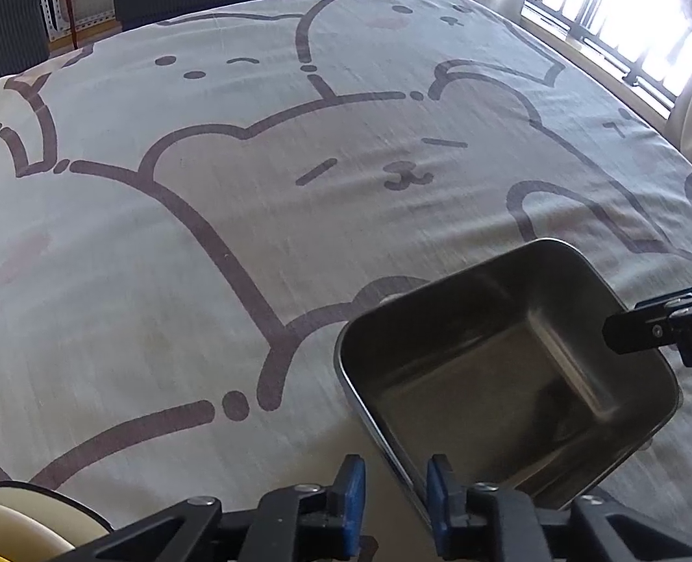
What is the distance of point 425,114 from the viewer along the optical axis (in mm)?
368

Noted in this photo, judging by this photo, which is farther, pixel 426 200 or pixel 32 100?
pixel 32 100

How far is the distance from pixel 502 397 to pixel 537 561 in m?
0.16

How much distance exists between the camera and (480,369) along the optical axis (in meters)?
0.23

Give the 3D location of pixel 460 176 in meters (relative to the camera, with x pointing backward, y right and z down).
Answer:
(-0.324, 0.077, -0.074)

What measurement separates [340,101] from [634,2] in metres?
2.51

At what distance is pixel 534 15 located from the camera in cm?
236.8

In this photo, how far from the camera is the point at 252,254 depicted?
10.48 inches

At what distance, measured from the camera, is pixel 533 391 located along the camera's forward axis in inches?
8.55

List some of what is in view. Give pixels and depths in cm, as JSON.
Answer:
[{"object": "square metal dish", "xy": [509, 372], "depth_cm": 22.5}]

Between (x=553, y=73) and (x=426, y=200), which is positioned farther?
(x=553, y=73)

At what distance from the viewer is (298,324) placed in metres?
0.24

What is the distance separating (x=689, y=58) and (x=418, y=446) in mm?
2501

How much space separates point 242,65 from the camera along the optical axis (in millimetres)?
389

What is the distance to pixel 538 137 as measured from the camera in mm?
371

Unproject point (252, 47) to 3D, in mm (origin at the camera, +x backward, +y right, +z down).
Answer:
(-412, -90, -220)

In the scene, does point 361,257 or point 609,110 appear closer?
point 361,257

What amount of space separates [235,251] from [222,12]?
1.144ft
